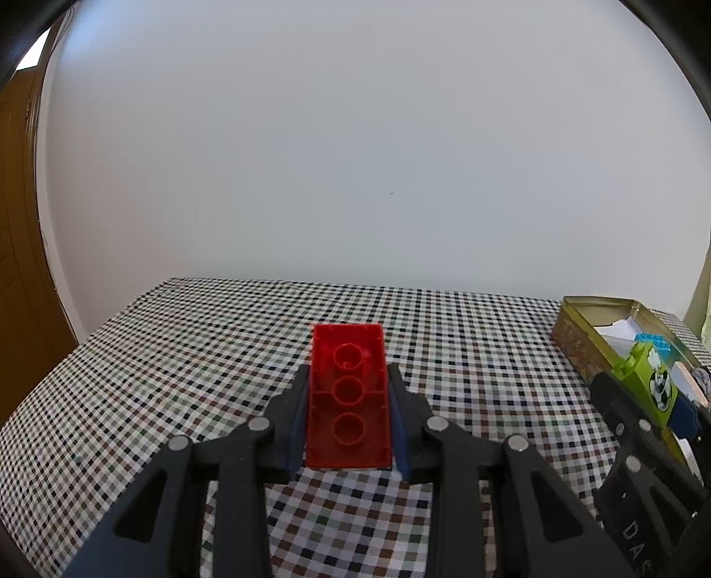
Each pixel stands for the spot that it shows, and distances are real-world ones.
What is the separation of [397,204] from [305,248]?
0.156m

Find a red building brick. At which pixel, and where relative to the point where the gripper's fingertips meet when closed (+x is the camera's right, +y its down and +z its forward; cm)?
(348, 396), offset (-0.2, 0.4, -2.4)

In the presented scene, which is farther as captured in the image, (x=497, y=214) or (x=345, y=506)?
(x=497, y=214)

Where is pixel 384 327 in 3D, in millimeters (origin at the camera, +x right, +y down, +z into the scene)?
(37, 31, 317)

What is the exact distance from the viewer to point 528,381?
8.68 inches

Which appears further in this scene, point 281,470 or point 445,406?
point 445,406

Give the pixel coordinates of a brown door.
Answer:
[22, 267]

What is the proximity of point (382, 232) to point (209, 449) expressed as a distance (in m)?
0.352

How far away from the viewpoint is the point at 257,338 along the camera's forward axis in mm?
301

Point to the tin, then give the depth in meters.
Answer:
(578, 338), 0.220 meters

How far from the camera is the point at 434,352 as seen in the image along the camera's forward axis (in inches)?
10.68

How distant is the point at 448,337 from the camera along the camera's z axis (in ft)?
0.967

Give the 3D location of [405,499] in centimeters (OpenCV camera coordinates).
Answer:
(3.3, 12.6, 13.8)

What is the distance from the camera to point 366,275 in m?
0.412

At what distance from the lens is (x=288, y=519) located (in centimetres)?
12.6

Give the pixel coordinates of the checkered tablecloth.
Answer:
(187,356)

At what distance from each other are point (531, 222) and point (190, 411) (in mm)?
470

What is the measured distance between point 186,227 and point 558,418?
61.1cm

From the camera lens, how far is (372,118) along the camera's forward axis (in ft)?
0.989

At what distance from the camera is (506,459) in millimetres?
58

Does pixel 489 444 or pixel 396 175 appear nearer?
pixel 489 444
